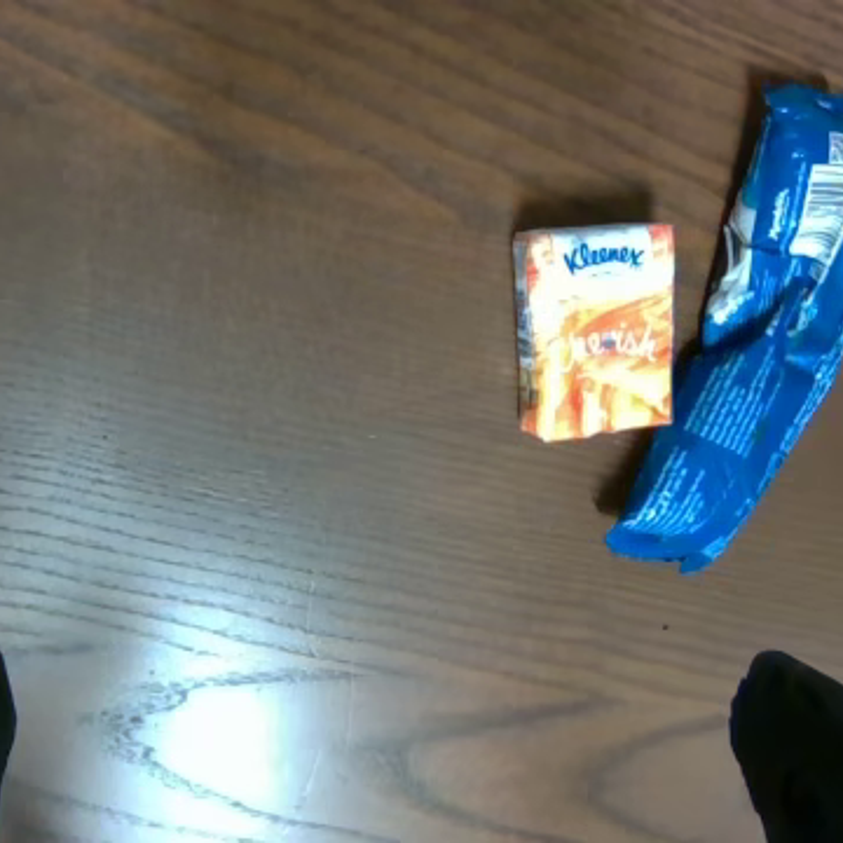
The estimated depth of the long blue wrapper at pixel column 802, row 223 from the camera is twenty-seven centimetres.
In the end effector's own frame, reaching the orange pack takes a move of eight centimetres to the right, zero centimetres up and nineteen centimetres forward.
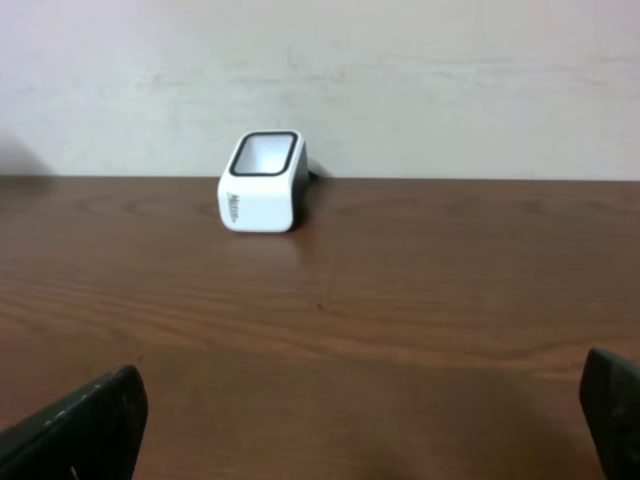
The estimated depth of the white box scanner from the camera is forty-eight centimetres.
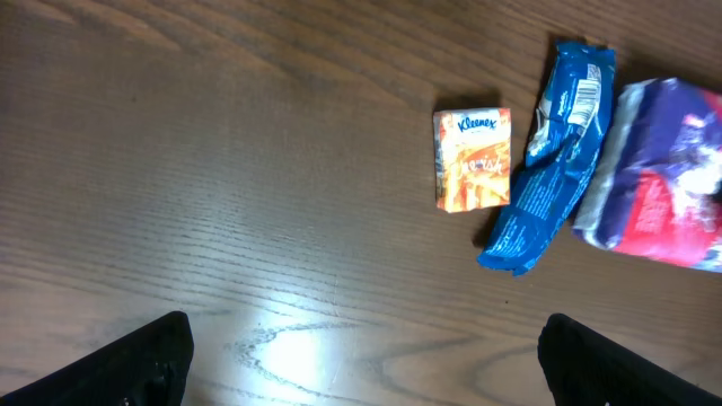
The estimated depth of the blue wrapper at pixel column 575, row 105 from the camera is twenty-seven centimetres.
